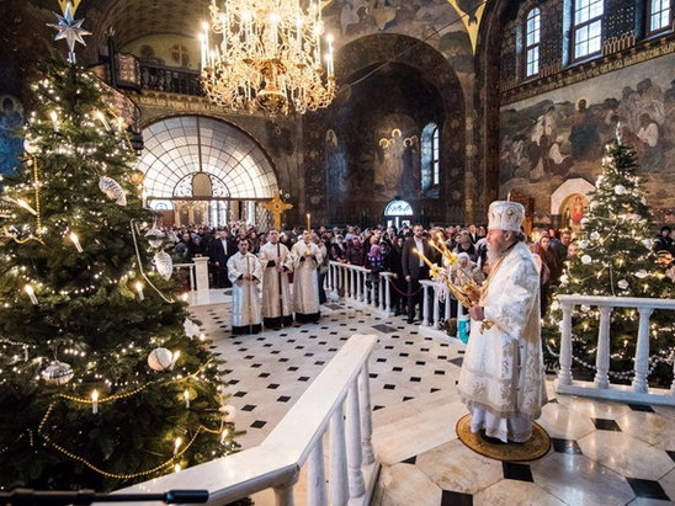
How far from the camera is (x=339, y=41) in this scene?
17686 mm

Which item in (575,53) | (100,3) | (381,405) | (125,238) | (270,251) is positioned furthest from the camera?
(575,53)

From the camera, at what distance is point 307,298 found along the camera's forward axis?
8.06 meters

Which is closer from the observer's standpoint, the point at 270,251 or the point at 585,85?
the point at 270,251

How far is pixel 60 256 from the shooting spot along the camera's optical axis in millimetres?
1976

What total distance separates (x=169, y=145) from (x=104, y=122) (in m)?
16.7

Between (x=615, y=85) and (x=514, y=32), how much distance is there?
508 cm

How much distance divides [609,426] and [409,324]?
4343 millimetres

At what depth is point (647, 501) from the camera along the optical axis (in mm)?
2464

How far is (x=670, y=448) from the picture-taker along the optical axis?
3018 mm

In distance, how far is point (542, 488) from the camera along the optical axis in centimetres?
258

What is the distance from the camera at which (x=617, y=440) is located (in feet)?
10.3

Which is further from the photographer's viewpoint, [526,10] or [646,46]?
[526,10]

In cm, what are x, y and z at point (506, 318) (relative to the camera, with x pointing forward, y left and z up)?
(279, -122, -47)

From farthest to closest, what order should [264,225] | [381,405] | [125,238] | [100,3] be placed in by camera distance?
[264,225] > [100,3] > [381,405] > [125,238]

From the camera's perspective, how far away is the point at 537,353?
300 centimetres

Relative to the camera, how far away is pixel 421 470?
2759 mm

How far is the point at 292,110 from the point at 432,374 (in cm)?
1592

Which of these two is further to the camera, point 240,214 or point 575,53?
point 240,214

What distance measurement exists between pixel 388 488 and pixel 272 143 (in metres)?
17.7

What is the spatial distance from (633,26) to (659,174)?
5.03 metres

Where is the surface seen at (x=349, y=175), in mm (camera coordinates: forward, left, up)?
(22743, -670, 4637)

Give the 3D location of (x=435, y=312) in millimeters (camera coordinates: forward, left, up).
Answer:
(6866, -1742, -1057)
